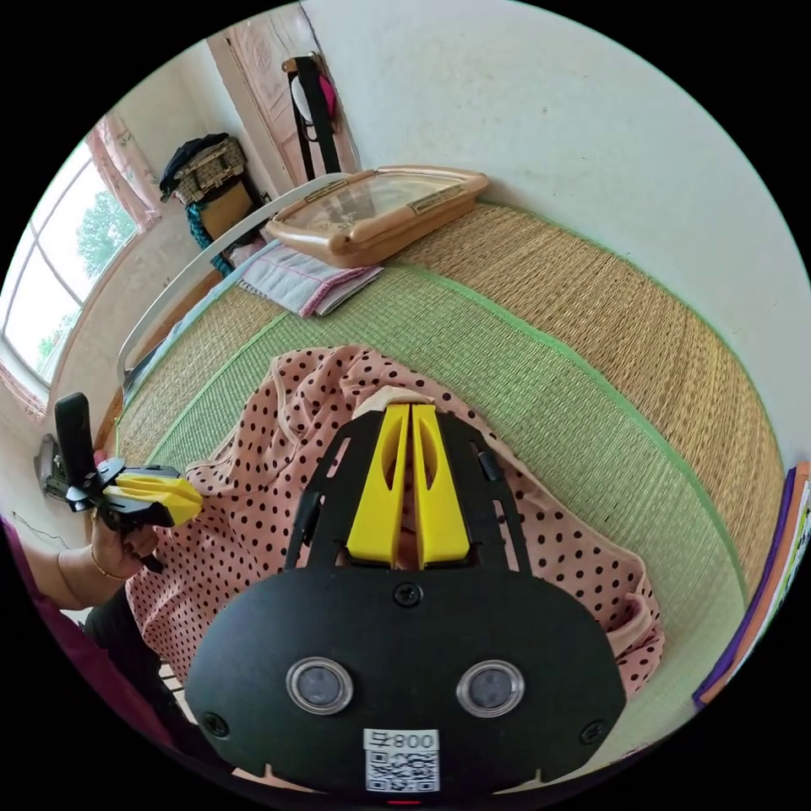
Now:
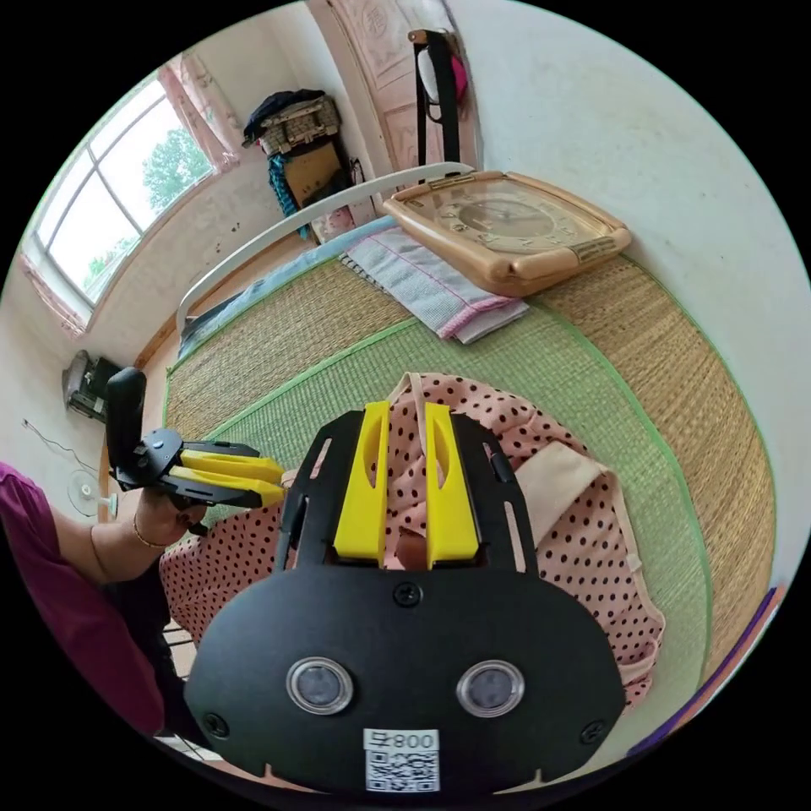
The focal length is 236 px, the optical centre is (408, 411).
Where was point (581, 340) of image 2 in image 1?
[435, 278]
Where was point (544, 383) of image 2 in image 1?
[396, 322]
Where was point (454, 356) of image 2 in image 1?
[316, 329]
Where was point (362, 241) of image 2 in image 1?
[253, 263]
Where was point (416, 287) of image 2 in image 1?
[286, 284]
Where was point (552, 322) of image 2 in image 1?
[405, 273]
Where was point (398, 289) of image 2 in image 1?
[274, 291]
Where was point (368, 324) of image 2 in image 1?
[254, 328]
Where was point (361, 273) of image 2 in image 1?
[252, 290]
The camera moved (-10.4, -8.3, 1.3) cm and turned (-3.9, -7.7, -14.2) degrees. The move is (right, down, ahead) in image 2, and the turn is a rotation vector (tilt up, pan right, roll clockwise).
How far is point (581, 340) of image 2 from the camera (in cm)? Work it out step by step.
In image 1: (435, 278)
Lens distortion: too large to triangulate
Depth by eye ≈ 24.3 cm
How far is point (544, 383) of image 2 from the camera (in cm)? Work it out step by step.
In image 1: (396, 322)
Lens distortion: too large to triangulate
Depth by eye ≈ 23.8 cm
